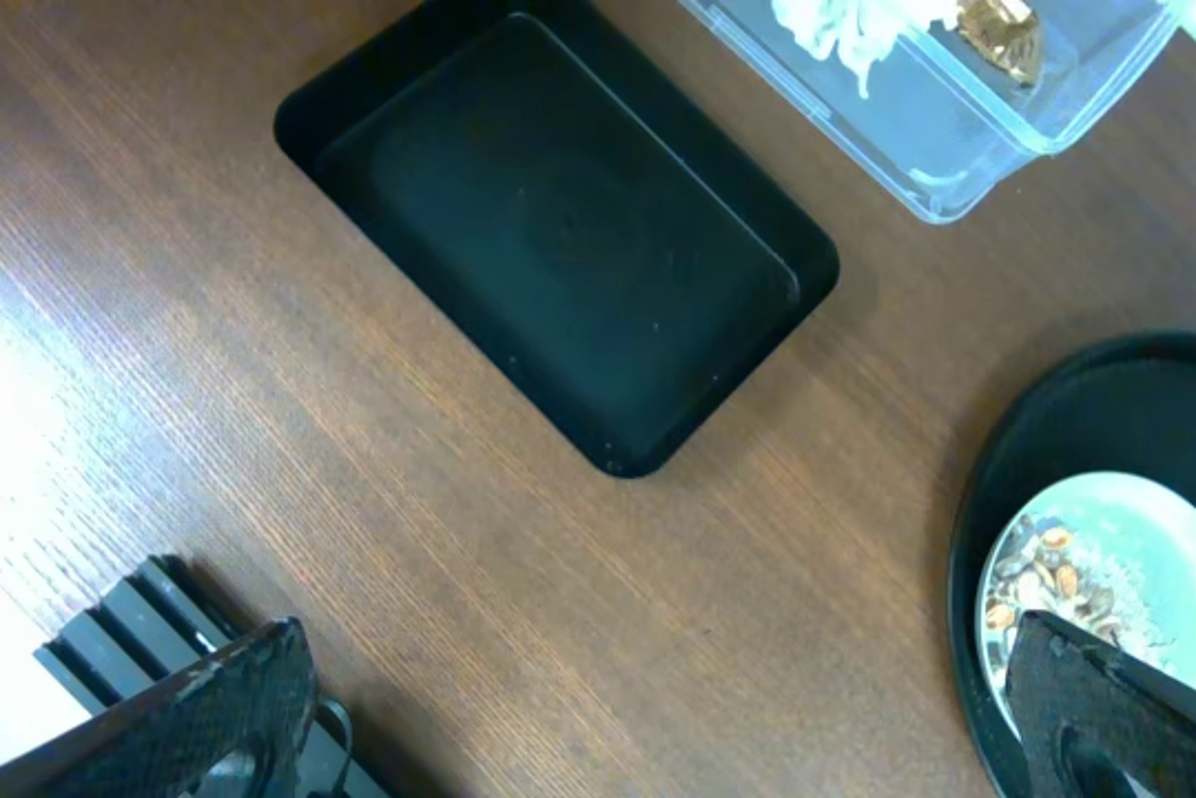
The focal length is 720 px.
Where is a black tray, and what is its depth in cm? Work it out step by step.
Pixel: (614, 253)
Edge pixels: (445, 311), (672, 84)
Apparent size = √((672 − 445)² + (311 − 84)²) = 321 px
True size ≈ 19.1 cm
Distance from the camera = focal length × true size ÷ apparent size = 720 × 19.1 ÷ 321 = 42.8 cm
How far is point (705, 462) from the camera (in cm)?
40.8
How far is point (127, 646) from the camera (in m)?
0.326
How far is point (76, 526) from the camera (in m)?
0.343
